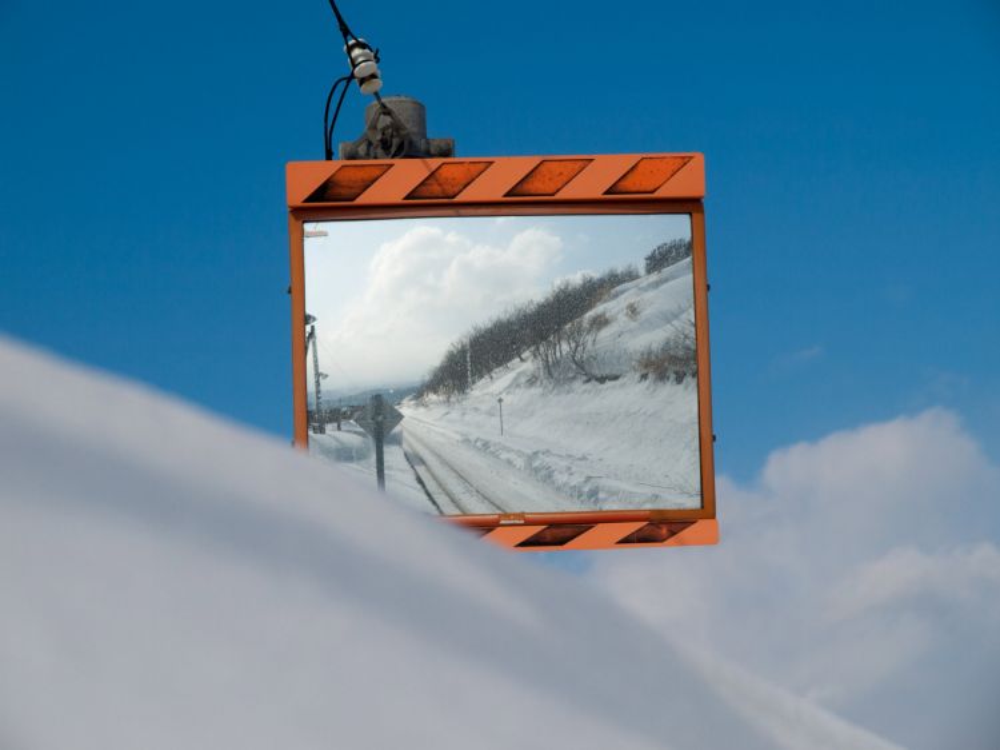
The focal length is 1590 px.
Q: Of the two, the spot at pixel (x=495, y=601) and the spot at pixel (x=519, y=280), which is closest to the camera?
A: The spot at pixel (x=495, y=601).
Q: How far apart are the orange mirror frame at (x=523, y=198) and the spot at pixel (x=595, y=306) in real space, point to point?
A: Approximately 0.20 m.
Q: Along the viewing direction, how far away is the orange mirror frame at (x=523, y=198)?
A: Approximately 2.44 m.
Q: the depth at the spot at pixel (x=630, y=379)?
A: Approximately 2.45 m.
Q: Depth reading at the spot at pixel (x=595, y=306)?
A: Approximately 2.45 m.
